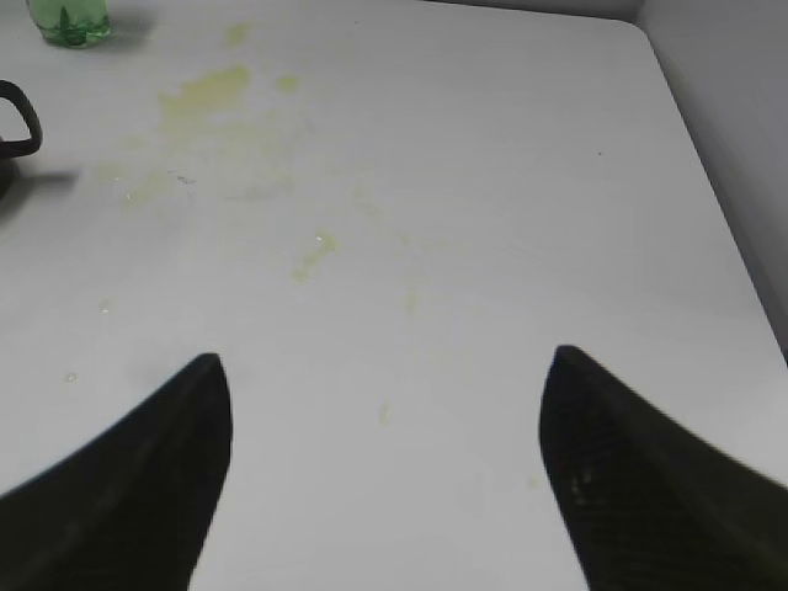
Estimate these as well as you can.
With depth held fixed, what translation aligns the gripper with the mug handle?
Jog 0.229 m left and 0.019 m up.
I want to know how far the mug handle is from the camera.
It's roughly 0.378 m from the lens.
